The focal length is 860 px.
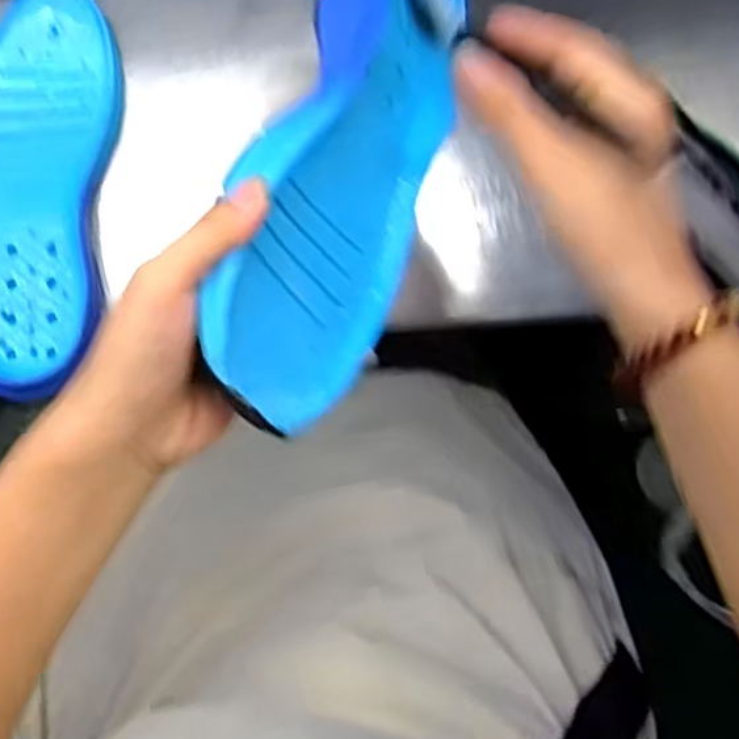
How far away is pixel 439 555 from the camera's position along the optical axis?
1.545 ft

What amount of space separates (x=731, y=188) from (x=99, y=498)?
418 millimetres

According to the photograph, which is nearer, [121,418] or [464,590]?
[121,418]

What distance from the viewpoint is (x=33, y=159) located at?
499mm

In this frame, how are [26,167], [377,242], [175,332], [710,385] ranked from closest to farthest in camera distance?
[175,332], [710,385], [377,242], [26,167]

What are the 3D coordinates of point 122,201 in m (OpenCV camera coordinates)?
(-0.163, -0.110, 0.543)

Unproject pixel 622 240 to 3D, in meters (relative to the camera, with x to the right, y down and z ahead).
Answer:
(0.090, -0.049, 0.330)

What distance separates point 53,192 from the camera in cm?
49.9

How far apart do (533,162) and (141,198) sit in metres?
0.298

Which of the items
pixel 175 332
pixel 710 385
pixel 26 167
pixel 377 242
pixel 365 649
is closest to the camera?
pixel 175 332

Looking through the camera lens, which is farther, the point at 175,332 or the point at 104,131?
the point at 104,131

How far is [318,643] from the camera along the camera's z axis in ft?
1.409

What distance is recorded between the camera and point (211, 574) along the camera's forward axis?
0.448 m

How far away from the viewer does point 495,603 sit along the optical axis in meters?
0.474

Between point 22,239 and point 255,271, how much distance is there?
0.786 feet

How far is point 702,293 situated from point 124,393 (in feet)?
0.674

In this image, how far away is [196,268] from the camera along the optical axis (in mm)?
297

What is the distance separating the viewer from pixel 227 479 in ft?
1.522

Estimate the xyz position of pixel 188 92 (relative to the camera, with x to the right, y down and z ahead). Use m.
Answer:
(-0.119, -0.182, 0.538)

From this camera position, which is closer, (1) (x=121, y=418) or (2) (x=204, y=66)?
(1) (x=121, y=418)

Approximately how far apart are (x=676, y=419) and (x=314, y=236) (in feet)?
0.504

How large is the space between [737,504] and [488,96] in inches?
6.83

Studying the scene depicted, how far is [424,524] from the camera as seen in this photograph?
0.478 meters
